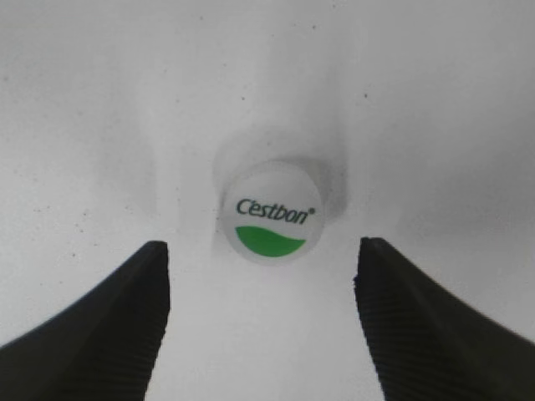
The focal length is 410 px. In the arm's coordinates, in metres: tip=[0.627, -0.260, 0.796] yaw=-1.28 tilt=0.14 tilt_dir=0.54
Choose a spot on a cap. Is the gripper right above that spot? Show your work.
Cap: at (268, 210)
Where the gripper would land: (265, 271)
Error right in the picture ≈ 0.001 m
Error up in the picture ≈ 0.020 m
Picture right, in the arm's axes = (cos(yaw), sin(yaw)) = (cos(-1.28), sin(-1.28)) = (0.287, -0.958)
Picture up, in the arm's axes = (-sin(yaw), cos(yaw)) = (0.958, 0.287)
Move = error right * picture right + error up * picture up = 0.001 * (0.287, -0.958) + 0.020 * (0.958, 0.287) = (0.019, 0.005) m
Target = tip + move = (0.627, -0.260) + (0.019, 0.005) = (0.646, -0.255) m
Length of the move = sqrt(0.019^2 + 0.005^2) = 0.01965 m
Lined up (within 0.02 m)? 0.01965 < 0.02, so yes
